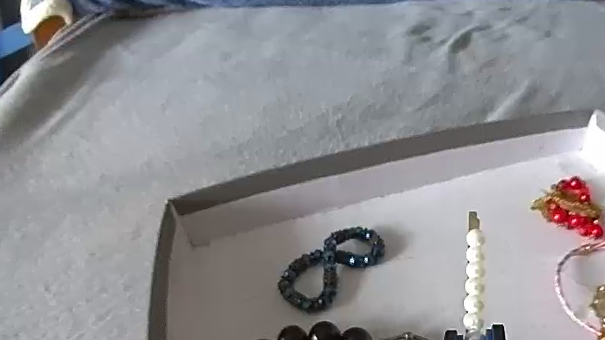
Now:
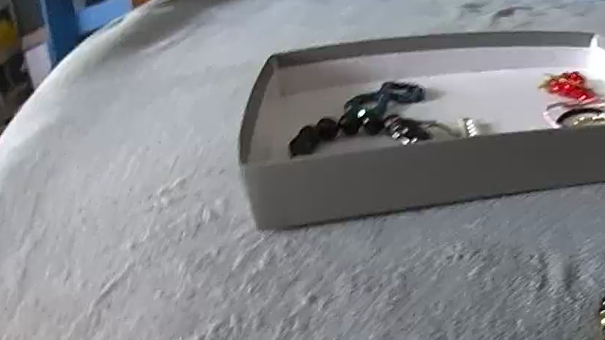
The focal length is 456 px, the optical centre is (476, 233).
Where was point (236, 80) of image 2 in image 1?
[135, 207]
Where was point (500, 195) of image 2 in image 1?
out of view
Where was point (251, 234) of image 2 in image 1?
out of view
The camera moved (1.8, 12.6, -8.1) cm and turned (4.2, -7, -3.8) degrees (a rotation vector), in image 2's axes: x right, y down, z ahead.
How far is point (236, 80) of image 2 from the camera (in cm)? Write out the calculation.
Match in image 1: (135, 207)
Lens distortion: too large to triangulate
Depth by eye ≈ 36.0 cm
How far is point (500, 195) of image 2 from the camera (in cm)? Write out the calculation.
Match in image 1: out of view, so can't triangulate
Depth by eye ≈ 23.2 cm
